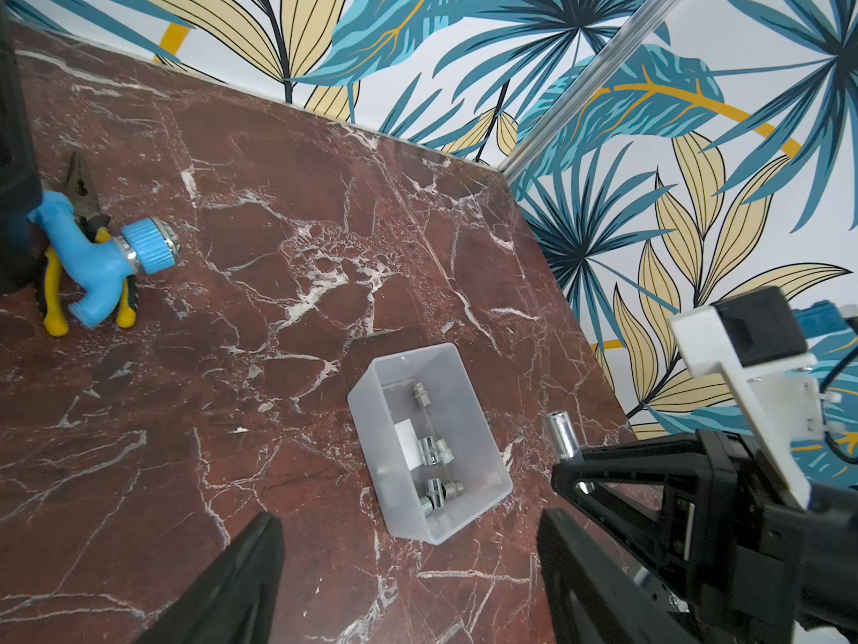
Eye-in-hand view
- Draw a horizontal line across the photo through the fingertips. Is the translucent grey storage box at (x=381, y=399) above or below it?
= above
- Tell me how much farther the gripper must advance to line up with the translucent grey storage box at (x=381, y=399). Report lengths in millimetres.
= 180
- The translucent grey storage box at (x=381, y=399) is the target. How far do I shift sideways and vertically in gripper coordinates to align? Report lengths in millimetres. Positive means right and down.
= (-24, 103)
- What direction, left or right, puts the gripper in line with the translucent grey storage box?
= left
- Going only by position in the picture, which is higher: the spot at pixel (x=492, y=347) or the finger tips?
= the spot at pixel (x=492, y=347)
